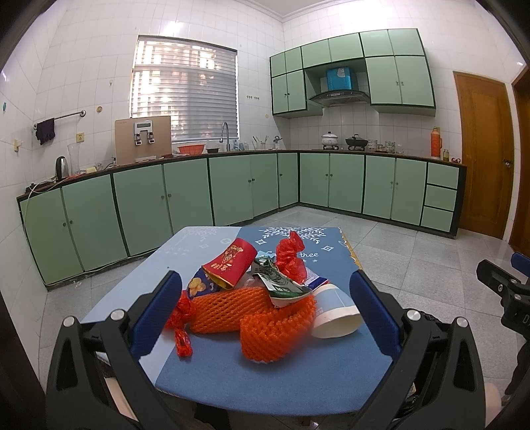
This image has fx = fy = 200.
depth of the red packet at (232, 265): 31 cm
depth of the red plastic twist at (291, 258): 36 cm
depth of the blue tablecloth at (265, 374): 20 cm
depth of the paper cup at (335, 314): 24 cm
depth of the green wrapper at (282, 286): 26 cm
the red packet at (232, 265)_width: 9 cm
